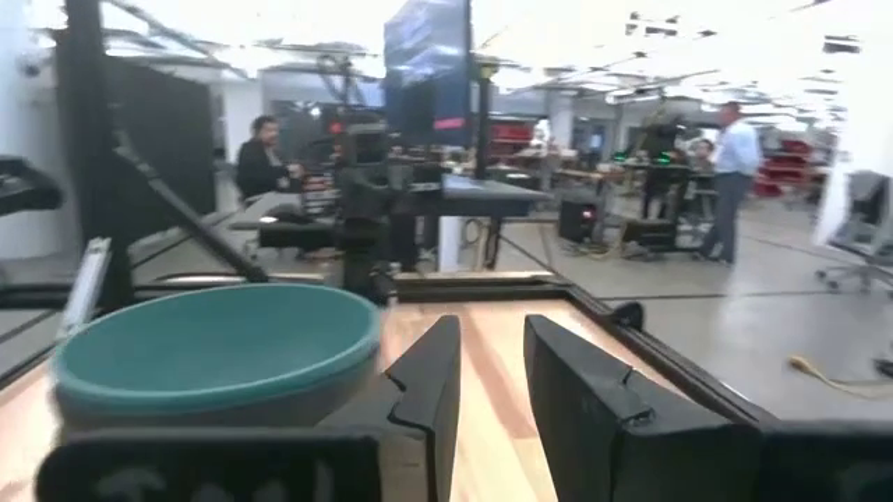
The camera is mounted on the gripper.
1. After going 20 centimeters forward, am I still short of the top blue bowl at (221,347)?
nope
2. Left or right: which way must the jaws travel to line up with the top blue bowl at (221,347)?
Confirmed: left.
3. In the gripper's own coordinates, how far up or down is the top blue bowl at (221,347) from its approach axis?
It's 9.9 centimeters down in the gripper's frame.
